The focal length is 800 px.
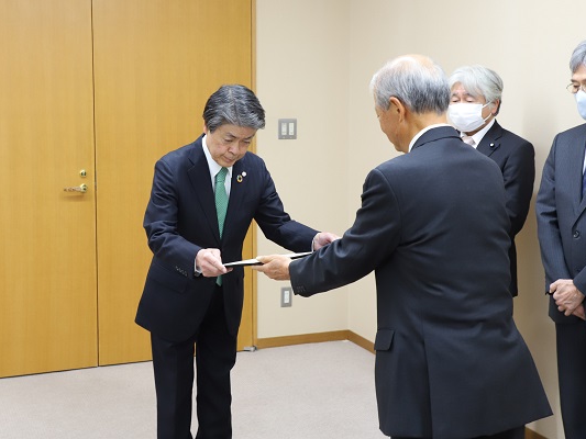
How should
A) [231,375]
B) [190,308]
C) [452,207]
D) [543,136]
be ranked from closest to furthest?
[452,207] → [190,308] → [543,136] → [231,375]

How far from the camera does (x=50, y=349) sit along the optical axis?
477 cm

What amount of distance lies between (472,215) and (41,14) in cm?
339

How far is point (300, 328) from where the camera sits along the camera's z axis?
5.43 m

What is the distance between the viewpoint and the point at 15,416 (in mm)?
4089

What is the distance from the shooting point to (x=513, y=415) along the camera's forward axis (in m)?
2.03

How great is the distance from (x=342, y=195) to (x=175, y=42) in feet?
4.95

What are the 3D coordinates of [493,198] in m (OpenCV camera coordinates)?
(0.52, -0.06, 2.05)

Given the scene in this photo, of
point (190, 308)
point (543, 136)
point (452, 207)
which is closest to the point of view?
point (452, 207)

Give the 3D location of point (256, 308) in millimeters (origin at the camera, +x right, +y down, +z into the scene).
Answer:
(-240, 592, 5282)

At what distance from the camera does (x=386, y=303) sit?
2.07 m

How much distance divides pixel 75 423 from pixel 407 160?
106 inches

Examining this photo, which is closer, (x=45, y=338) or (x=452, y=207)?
(x=452, y=207)

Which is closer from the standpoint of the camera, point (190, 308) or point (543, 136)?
point (190, 308)

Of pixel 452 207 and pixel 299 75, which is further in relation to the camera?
pixel 299 75

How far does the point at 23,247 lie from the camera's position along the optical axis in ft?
15.2

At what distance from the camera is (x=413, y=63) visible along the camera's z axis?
2034mm

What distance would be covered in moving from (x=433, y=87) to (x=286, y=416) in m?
2.48

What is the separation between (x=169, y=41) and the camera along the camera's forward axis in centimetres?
486

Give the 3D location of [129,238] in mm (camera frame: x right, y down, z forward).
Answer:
(-994, 117, 4864)

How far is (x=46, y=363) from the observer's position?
4778 mm

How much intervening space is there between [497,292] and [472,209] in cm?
23

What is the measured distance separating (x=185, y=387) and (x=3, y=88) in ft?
7.77
